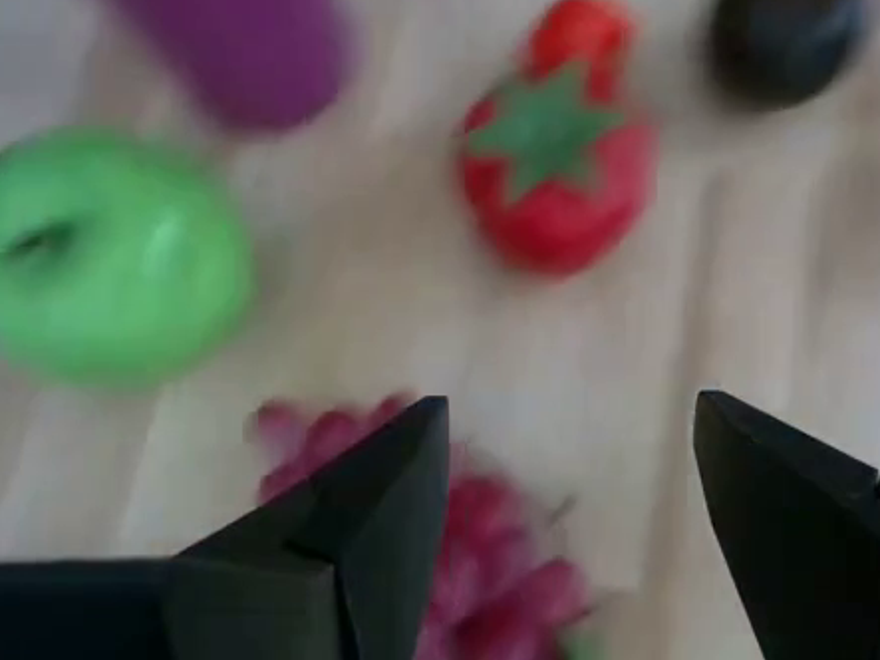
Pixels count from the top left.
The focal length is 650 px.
Input: The tomato located at column 557, row 205 — how wide is it in reality in centimetres? Roughly is fine.
Output: 6 centimetres
Input: So how far away from us is the tomato located at column 557, row 205 in this picture in centimetres? Roughly is fine.
Output: 18 centimetres
